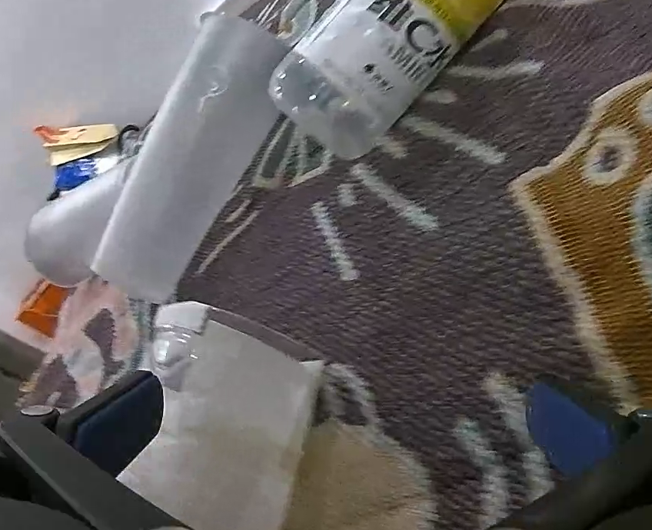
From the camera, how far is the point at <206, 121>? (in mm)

Approx. 340 mm.

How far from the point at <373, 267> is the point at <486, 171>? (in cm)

Approx. 6.2 cm.

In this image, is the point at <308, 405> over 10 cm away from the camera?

Yes.

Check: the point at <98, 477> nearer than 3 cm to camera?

No.

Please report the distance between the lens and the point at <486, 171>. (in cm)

Approx. 21.7 cm.

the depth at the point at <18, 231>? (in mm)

Approx. 2289 mm.

